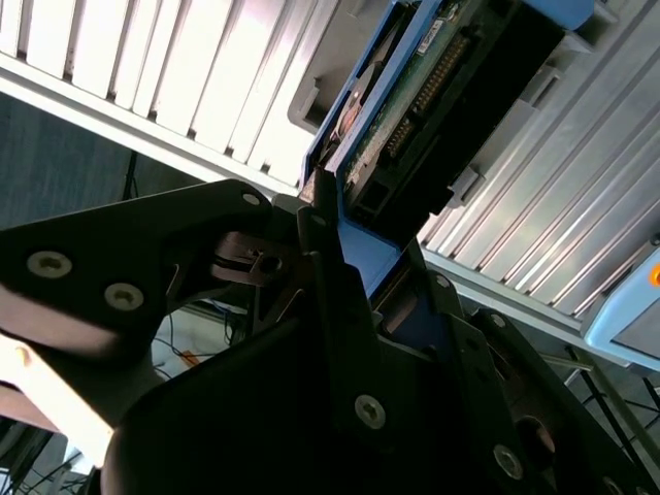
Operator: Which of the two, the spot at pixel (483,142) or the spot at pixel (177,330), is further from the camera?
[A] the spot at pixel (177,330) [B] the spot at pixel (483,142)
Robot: A
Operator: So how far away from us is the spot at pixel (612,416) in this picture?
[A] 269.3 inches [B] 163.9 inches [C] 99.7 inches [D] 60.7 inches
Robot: D
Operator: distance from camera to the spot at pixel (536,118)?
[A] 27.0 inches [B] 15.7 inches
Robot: B
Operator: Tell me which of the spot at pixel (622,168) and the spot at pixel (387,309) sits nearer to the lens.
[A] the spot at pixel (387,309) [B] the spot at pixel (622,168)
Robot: A
